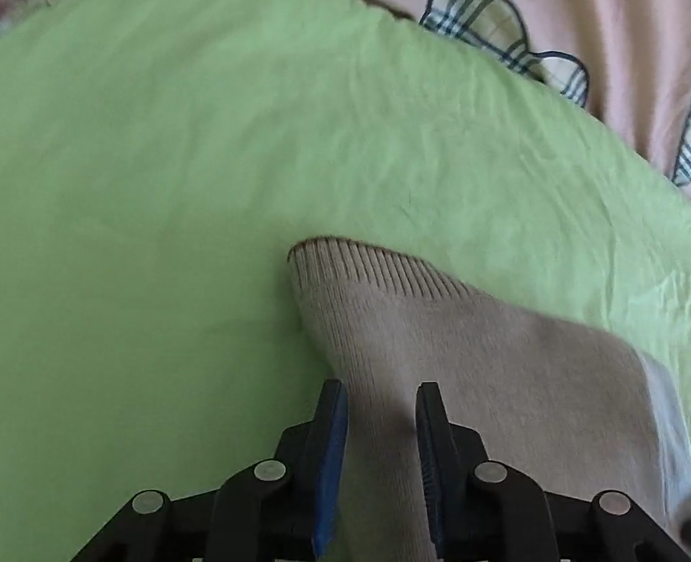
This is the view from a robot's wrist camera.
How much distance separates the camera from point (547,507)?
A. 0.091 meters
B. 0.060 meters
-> B. 0.060 meters
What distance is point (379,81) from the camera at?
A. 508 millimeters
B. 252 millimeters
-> B. 252 millimeters
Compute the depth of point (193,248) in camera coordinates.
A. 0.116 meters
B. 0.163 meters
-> B. 0.163 meters
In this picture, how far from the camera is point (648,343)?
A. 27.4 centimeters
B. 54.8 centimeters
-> A. 27.4 centimeters
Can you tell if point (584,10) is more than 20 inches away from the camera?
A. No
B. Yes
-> A. No
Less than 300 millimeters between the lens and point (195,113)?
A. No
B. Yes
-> B. Yes
